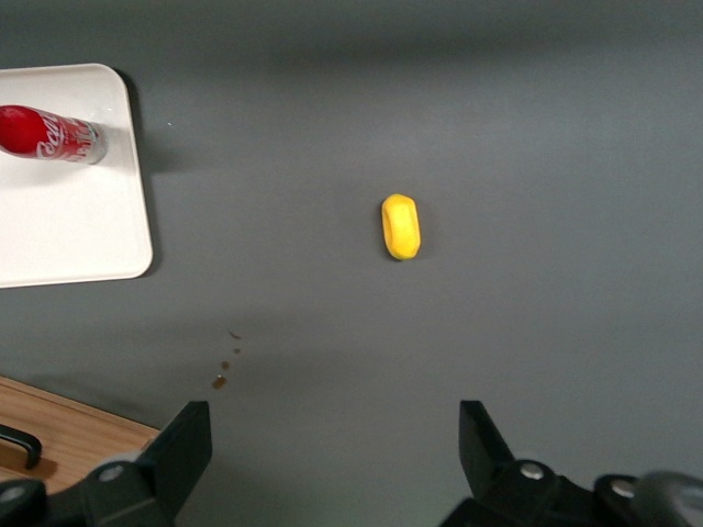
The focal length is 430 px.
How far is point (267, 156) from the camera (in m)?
0.540
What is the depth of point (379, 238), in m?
0.561
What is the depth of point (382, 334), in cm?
58.4
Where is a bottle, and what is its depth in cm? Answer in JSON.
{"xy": [33, 134], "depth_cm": 41.7}
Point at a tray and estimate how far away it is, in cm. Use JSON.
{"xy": [74, 224], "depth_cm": 54.9}
